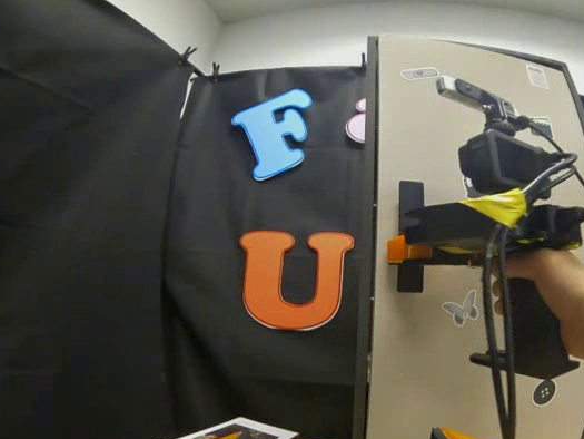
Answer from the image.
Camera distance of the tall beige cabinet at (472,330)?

39.1 cm, roughly.

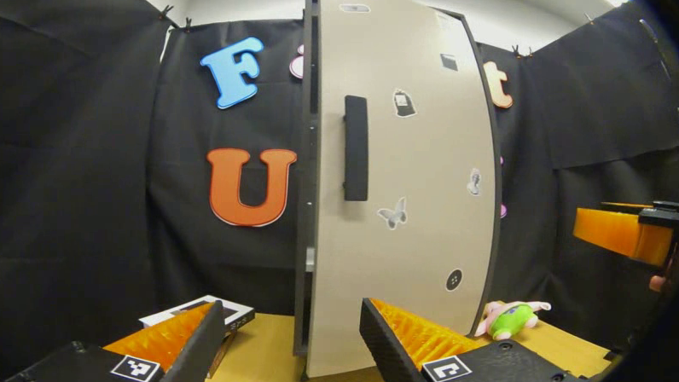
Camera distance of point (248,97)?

87.5 cm, roughly.

